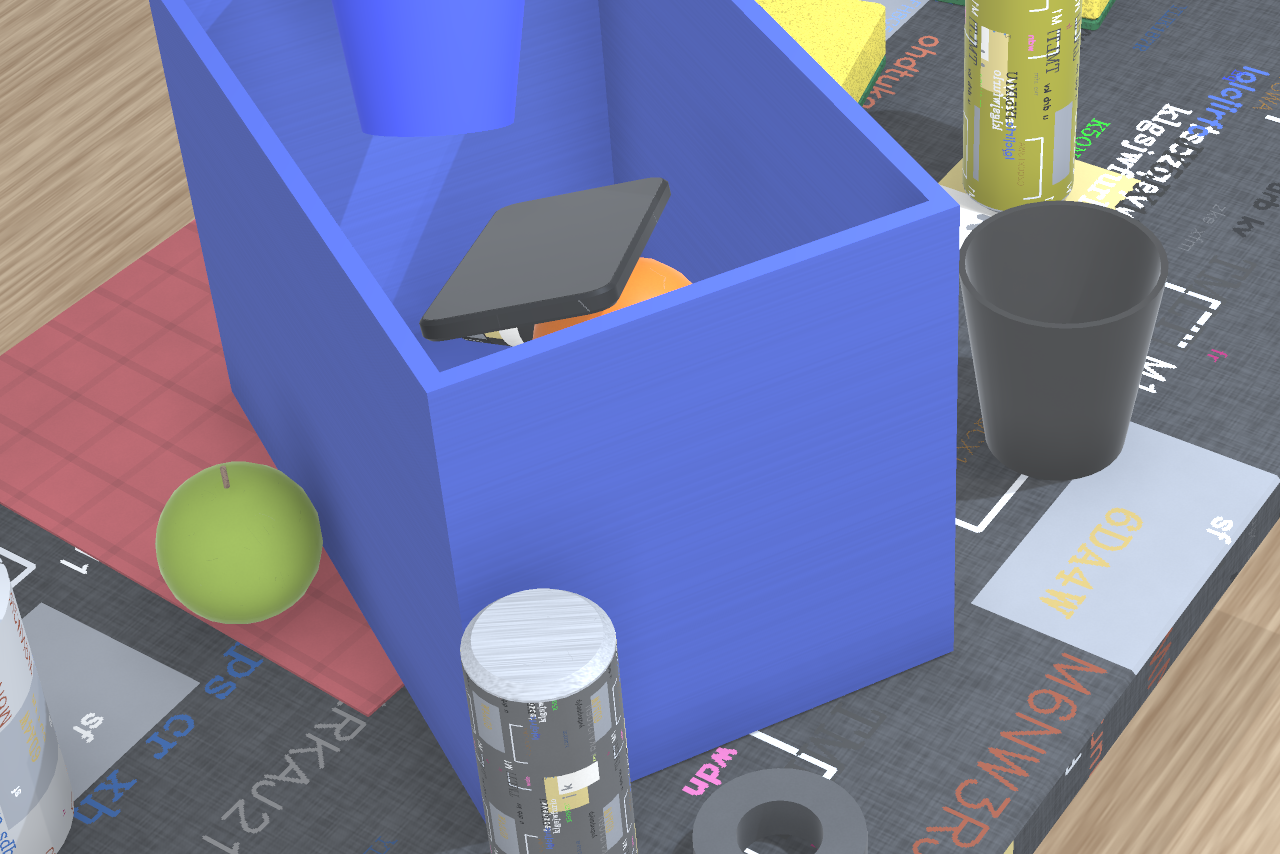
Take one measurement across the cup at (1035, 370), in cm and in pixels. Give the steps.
Physical size ≈ 11.6 cm
Edges: (1010, 468), (1079, 202)
Size in the image = √((1079 − 1010)² + (468 − 202)²) = 275 px
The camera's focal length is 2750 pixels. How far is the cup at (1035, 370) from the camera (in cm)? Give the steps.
Depth = focal length × physical size ÷ size in the image = 2750 × 11.6 ÷ 275 = 116.0 cm
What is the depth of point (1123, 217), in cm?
115.0
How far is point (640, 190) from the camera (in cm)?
110.2
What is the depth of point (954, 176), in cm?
133.7
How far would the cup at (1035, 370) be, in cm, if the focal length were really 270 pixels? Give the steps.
Depth = focal length × physical size ÷ size in the image = 270 × 11.6 ÷ 275 = 11.4 cm
